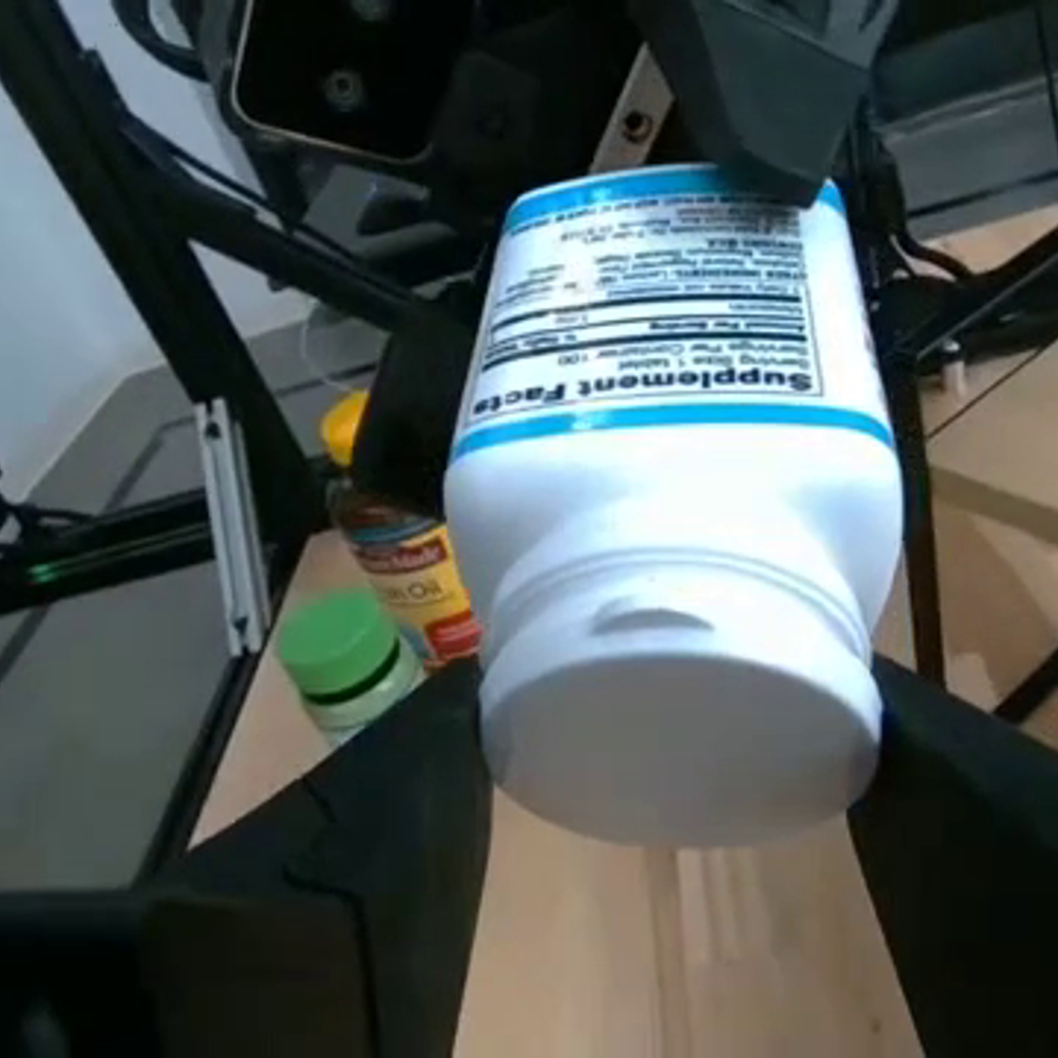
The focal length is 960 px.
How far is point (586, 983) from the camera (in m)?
0.33
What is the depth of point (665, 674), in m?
0.08
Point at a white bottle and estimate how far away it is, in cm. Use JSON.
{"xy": [677, 512], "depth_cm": 8.7}
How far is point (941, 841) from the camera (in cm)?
7.9
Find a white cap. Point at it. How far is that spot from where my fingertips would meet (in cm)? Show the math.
Where the fingertips would meet: pixel (678, 695), depth ≈ 10.9 cm
White cap: pixel (677, 695), depth ≈ 8.2 cm
Forward = object depth - fingertip depth = 8.2 - 10.9 = -2.7 cm
Right of the fingertips ≈ -0.3 cm
Down from the fingertips ≈ -0.5 cm
Distance = √(forward² + right² + down²) = √((-2.7)² + (-0.3)² + (-0.5)²) = 2.8 cm
